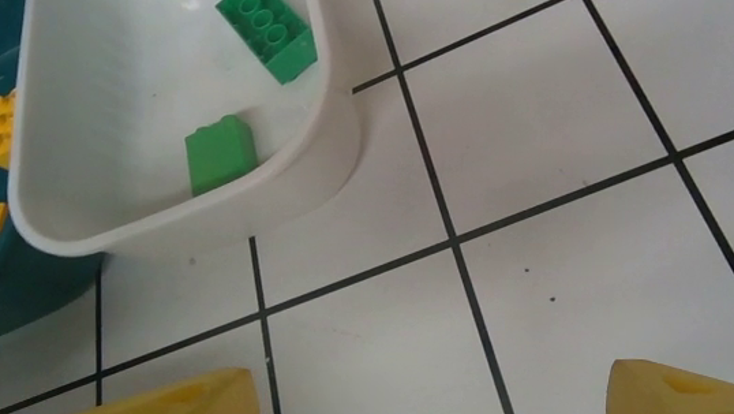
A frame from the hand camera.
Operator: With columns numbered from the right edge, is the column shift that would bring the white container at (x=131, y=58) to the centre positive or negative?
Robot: negative
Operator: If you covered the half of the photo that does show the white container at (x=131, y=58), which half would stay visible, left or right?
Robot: right
